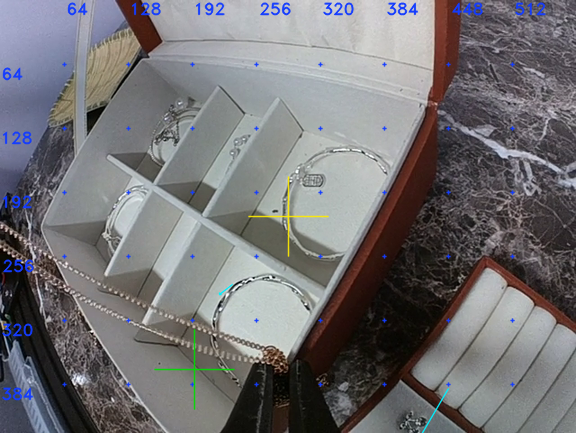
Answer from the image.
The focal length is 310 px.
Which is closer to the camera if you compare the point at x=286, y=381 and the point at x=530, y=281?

The point at x=286, y=381

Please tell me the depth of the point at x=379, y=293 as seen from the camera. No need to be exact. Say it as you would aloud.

Fifteen centimetres

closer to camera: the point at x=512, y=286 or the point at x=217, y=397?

The point at x=512, y=286

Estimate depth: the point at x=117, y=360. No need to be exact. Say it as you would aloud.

Twelve centimetres

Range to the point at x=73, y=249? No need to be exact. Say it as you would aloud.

Twenty-one centimetres

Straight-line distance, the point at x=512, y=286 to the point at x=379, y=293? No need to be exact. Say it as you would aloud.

Seven centimetres

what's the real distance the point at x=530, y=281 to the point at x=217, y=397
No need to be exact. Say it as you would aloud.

Seventeen centimetres

